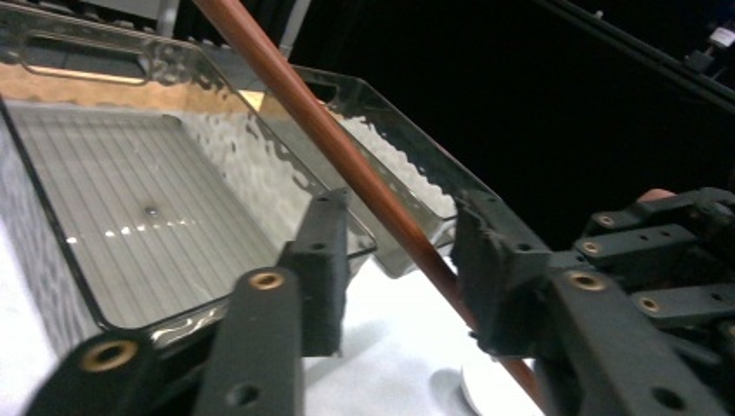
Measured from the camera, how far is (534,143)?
104.3 centimetres

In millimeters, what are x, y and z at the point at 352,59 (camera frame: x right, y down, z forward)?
(-56, -564, 1422)

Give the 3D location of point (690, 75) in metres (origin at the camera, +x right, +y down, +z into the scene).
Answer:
(0.737, -0.304, 0.852)

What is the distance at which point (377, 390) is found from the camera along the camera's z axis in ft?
0.815

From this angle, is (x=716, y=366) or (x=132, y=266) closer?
(x=716, y=366)

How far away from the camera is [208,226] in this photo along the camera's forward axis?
28.4 centimetres

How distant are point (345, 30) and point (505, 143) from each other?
2.322 ft

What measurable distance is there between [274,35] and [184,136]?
7.663 ft

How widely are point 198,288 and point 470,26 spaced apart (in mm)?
1146

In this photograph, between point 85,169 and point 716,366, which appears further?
point 85,169

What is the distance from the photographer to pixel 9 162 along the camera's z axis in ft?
0.594

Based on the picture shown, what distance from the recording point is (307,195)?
27.3 cm

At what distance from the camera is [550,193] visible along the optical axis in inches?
40.88

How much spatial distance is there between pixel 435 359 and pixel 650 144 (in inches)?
35.98

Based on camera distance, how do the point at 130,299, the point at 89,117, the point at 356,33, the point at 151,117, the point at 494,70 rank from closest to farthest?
the point at 130,299
the point at 89,117
the point at 151,117
the point at 494,70
the point at 356,33

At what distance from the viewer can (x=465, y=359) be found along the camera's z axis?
31.0cm

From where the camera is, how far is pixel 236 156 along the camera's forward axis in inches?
12.60

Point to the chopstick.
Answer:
(347, 148)
